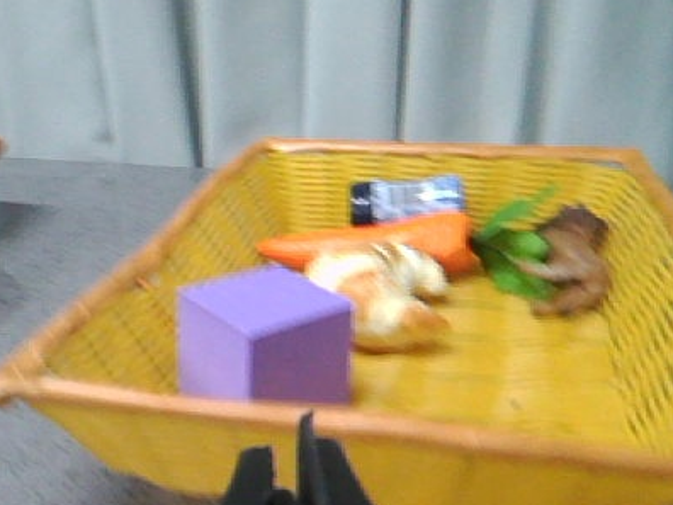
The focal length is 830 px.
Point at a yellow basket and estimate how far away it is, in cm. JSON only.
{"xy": [643, 408], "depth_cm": 38.7}
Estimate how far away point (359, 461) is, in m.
0.294
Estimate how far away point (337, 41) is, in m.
0.735
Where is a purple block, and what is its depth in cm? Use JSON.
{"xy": [260, 334], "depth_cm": 34.8}
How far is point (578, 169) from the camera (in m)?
0.591
